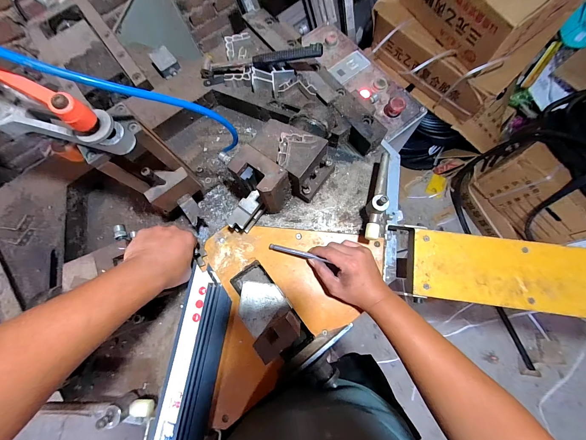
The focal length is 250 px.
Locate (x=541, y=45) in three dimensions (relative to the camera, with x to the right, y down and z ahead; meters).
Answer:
(0.997, -0.700, 1.000)

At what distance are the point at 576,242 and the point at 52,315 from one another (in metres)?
1.58

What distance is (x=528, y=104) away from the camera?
5.066 feet

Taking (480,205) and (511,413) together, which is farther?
(480,205)

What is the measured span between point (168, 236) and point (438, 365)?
15.84 inches

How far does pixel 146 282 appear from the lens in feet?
0.98

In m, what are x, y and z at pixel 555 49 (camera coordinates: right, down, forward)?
(1.472, -0.959, 1.400)

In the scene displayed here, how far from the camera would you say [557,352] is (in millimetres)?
1247

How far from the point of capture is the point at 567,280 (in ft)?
1.40

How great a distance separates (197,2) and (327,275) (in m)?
1.43

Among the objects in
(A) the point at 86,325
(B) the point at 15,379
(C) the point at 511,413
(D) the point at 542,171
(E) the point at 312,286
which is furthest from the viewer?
(D) the point at 542,171

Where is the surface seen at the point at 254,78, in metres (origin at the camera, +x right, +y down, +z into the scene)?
(-0.076, -0.276, 0.485)

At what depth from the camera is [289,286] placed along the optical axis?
453 mm

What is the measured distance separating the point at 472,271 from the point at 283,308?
340 mm

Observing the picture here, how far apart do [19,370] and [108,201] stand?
40.2 cm

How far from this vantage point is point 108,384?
17.06 inches

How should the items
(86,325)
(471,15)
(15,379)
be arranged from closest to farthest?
(15,379), (86,325), (471,15)

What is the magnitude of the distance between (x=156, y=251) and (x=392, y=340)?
353 millimetres

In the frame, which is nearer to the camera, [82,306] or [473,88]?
[82,306]

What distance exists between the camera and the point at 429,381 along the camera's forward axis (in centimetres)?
31.0

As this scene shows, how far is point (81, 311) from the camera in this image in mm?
239

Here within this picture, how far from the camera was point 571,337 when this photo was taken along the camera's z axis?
1.26 meters

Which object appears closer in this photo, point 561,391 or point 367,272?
point 367,272
